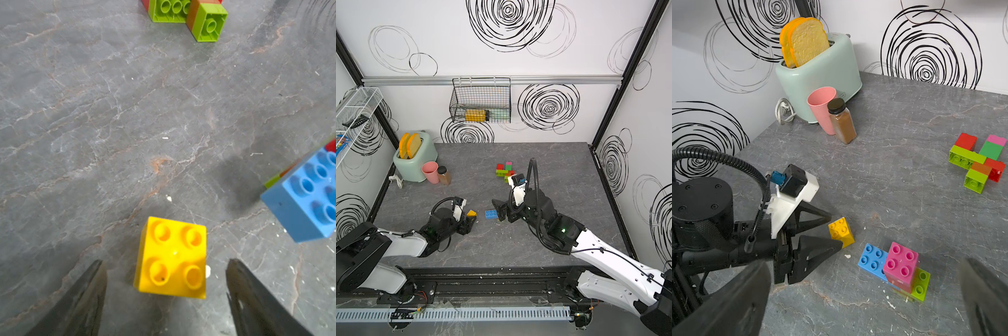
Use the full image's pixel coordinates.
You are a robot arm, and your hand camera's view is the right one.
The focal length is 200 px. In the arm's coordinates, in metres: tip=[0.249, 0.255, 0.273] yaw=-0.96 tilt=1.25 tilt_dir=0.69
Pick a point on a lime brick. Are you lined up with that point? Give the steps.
Lime brick: at (922, 282)
Where the gripper would land if lowered vertically: (908, 335)
Error right in the picture ≈ 0.027 m
Error up in the picture ≈ 0.044 m
Picture right, in the arm's axes = (cos(yaw), sin(yaw)) = (cos(-0.96), sin(-0.96)) = (0.574, -0.819)
Picture up, in the arm's axes = (-sin(yaw), cos(yaw)) = (0.819, 0.574)
Move = error right * picture right + error up * picture up = 0.027 * (0.574, -0.819) + 0.044 * (0.819, 0.574) = (0.052, 0.003) m
New position = tip + move = (0.249, 0.255) + (0.052, 0.003) = (0.301, 0.258) m
Distance to move = sqrt(0.052^2 + 0.003^2) = 0.052 m
Lined up (within 0.02 m)? 0.052 >= 0.02, so no
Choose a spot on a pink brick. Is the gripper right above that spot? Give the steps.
Pink brick: at (901, 262)
Where the gripper would land if lowered vertically: (908, 335)
Error right in the picture ≈ 0.008 m, after correcting for the viewing angle (in raw pixels, the point is left of the landing spot)
Error up in the picture ≈ 0.049 m
Picture right, in the arm's axes = (cos(yaw), sin(yaw)) = (cos(-0.96), sin(-0.96)) = (0.574, -0.819)
Picture up, in the arm's axes = (-sin(yaw), cos(yaw)) = (0.819, 0.574)
Move = error right * picture right + error up * picture up = 0.008 * (0.574, -0.819) + 0.049 * (0.819, 0.574) = (0.045, 0.022) m
New position = tip + move = (0.249, 0.255) + (0.045, 0.022) = (0.294, 0.277) m
Distance to move = sqrt(0.045^2 + 0.022^2) = 0.050 m
Lined up (within 0.02 m)? 0.050 >= 0.02, so no
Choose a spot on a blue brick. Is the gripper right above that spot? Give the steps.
Blue brick: at (871, 260)
Where the gripper would land if lowered vertically: (908, 335)
Error right in the picture ≈ -0.039 m
Error up in the picture ≈ 0.072 m
Picture right, in the arm's axes = (cos(yaw), sin(yaw)) = (cos(-0.96), sin(-0.96)) = (0.574, -0.819)
Picture up, in the arm's axes = (-sin(yaw), cos(yaw)) = (0.819, 0.574)
Move = error right * picture right + error up * picture up = -0.039 * (0.574, -0.819) + 0.072 * (0.819, 0.574) = (0.037, 0.073) m
New position = tip + move = (0.249, 0.255) + (0.037, 0.073) = (0.286, 0.328) m
Distance to move = sqrt(0.037^2 + 0.073^2) = 0.082 m
Lined up (within 0.02 m)? 0.082 >= 0.02, so no
